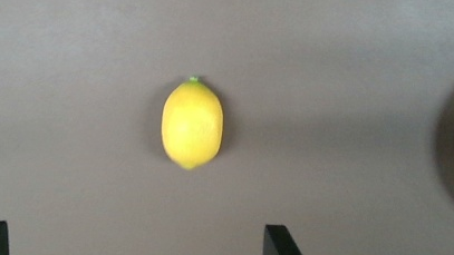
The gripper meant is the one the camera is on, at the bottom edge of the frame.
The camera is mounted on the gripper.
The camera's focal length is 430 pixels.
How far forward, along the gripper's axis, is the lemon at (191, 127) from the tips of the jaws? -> 25.8 cm.
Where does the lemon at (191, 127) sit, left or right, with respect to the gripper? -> Right.
